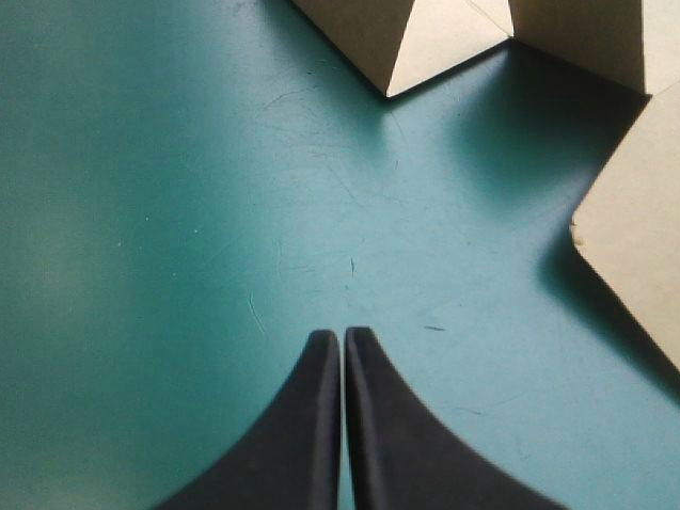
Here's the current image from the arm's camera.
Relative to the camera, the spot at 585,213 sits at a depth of 27.1 centimetres.
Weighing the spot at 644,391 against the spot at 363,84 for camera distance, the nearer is the spot at 644,391.
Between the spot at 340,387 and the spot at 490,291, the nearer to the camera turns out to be the spot at 340,387.
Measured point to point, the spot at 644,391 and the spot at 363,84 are 21.2 centimetres apart.
